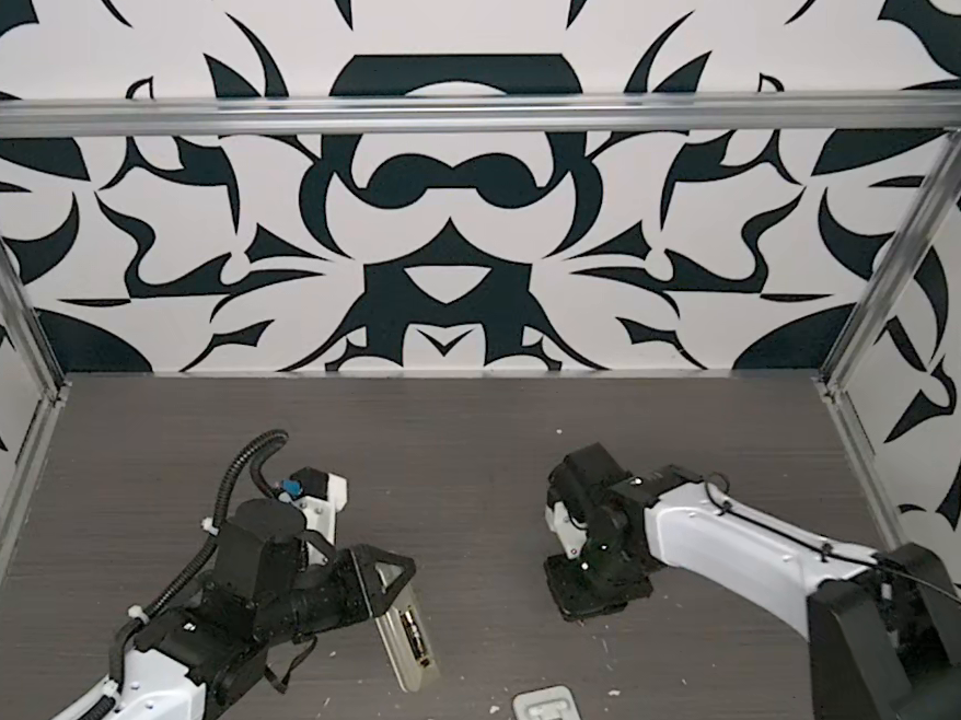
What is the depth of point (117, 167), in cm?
101.7
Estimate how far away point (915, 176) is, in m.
1.037
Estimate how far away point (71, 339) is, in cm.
121.7
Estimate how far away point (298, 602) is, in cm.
68.6
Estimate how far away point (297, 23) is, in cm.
89.1
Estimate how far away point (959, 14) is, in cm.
89.0
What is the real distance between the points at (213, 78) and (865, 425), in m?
1.005
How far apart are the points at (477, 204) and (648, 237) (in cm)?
23.7
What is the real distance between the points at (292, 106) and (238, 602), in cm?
62.4
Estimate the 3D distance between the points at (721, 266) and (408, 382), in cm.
47.0
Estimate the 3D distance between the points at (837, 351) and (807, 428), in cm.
12.9
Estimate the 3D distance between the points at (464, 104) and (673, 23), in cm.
23.7
